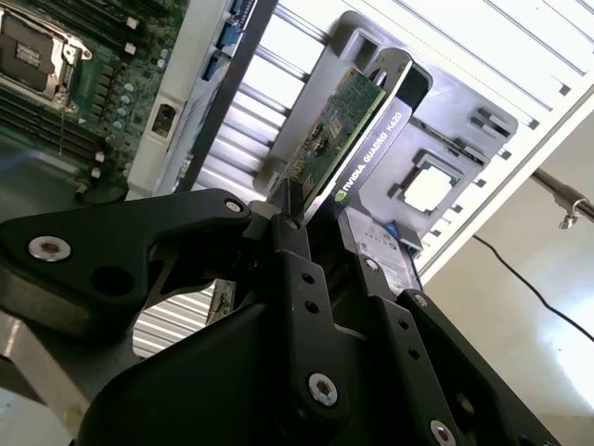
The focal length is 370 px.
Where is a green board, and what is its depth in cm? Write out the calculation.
Location: (351, 106)
Opposite edges: (301, 182), (368, 80)
Apparent size = √((368 - 301)² + (182 - 80)²) = 122 px
Actual size ≈ 4.4 cm
Depth = focal length × actual size / apparent size = 370 × 4.4 / 122 = 13.3 cm
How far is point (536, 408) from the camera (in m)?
2.135
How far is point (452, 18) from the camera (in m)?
0.339
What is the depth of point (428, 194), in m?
0.410
